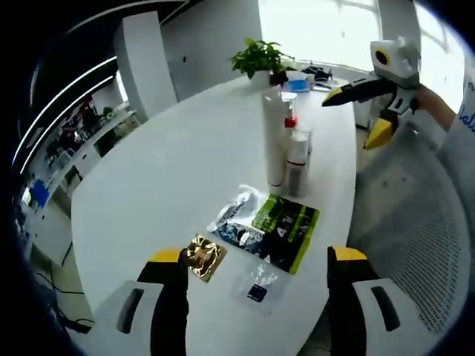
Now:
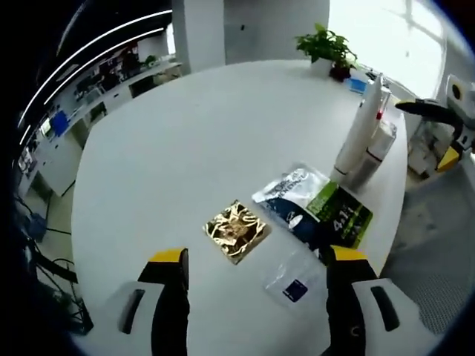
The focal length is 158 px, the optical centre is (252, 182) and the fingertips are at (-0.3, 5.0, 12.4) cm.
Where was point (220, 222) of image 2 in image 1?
[189, 253]
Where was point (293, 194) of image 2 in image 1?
[238, 217]
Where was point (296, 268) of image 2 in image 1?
[253, 275]
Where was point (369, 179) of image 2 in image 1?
[302, 183]
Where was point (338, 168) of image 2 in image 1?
[270, 183]
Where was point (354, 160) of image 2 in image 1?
[280, 172]
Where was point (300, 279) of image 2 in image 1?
[258, 284]
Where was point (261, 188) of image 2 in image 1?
[213, 218]
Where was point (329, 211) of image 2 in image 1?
[272, 222]
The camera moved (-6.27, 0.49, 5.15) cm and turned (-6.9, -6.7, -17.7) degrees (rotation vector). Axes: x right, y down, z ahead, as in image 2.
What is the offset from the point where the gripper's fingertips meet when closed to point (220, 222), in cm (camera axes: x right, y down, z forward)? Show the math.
Match in image 1: (189, 253)
Lens distortion: too large to triangulate
Depth by eye ≈ 19.7 cm
Right of the camera ≈ -4.2 cm
Down from the camera ≈ 5.1 cm
From the fingertips = (right, down, depth) - fingertips = (-4.2, 5.1, 19.7) - (-0.3, 5.0, 12.4) = (-3.9, 0.1, 7.3) cm
Would the fingertips close on that exact spot? no
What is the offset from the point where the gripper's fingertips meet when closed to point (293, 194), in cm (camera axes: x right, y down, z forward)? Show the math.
Match in image 1: (238, 217)
Lens distortion: small
Corrected for the turn = (238, 217) rotated by (6.9, 6.7, 17.7) degrees = (249, 195)
Shift in x = 249 - 293 = -44 px
Pixels from centre = 249 - 252 = -3 px
Depth = (focal length · move right - pixels from centre · move ahead) / shift = (158 · (-6.27) - (-3) · 5.15) / (-44) = (-990.66 - (-15.45)) / (-44) = -975.21 / (-44) = 22.2 cm
Right of the camera = (x - centre x) · depth / focal length = (293 - 252) · 22.2 / 158 = 5.8 cm
Down from the camera = (y - centre y) · depth / focal length = (194 - 182) · 22.2 / 158 = 1.7 cm
From the fingertips = (right, down, depth) - fingertips = (5.8, 1.7, 22.2) - (-0.3, 5.0, 12.4) = (6.1, -3.3, 9.8) cm
Would the fingertips close on that exact spot? no
